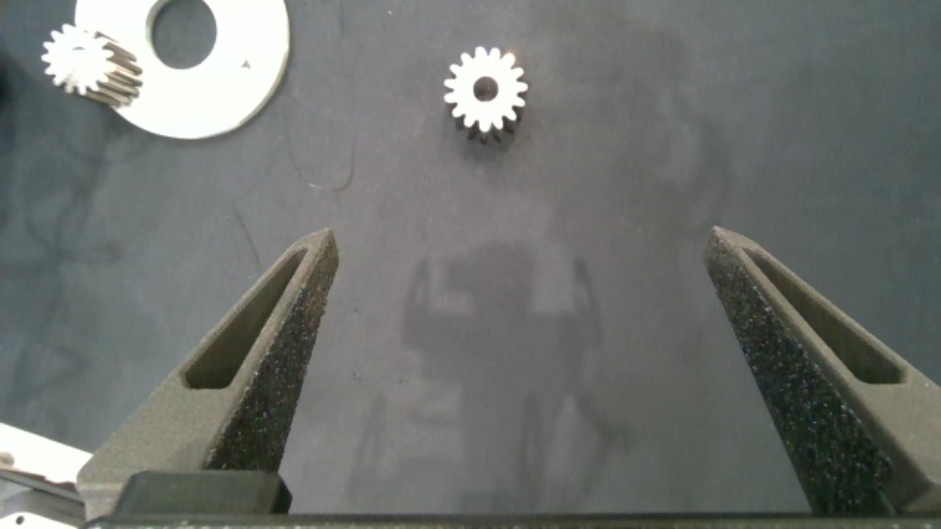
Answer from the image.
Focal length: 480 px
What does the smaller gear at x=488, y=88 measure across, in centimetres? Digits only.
4.7
